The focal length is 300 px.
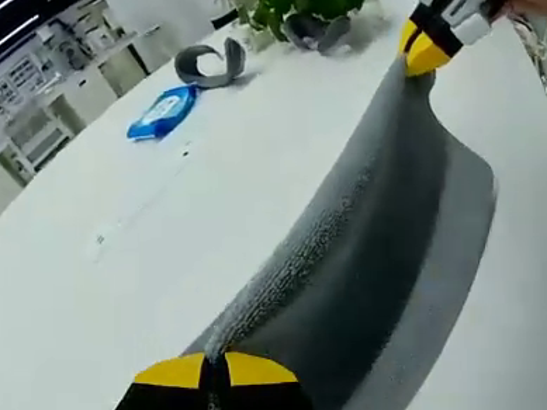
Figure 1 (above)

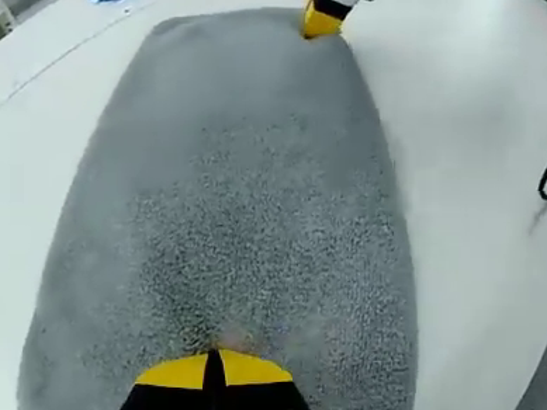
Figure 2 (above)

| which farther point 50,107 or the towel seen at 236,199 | point 50,107 |
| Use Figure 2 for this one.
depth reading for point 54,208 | 165 millimetres |
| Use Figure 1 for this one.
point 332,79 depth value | 524 millimetres |
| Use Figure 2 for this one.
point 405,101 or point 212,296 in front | point 212,296 |
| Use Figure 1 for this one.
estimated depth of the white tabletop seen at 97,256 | 376 millimetres |
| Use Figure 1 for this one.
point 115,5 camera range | 2813 millimetres |
